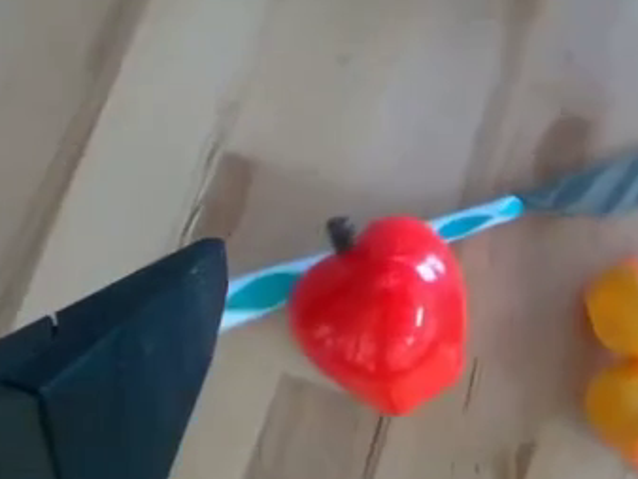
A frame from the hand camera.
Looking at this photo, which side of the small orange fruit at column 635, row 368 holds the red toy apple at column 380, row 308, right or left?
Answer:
Left.
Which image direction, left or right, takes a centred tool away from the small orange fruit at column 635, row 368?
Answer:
Left.
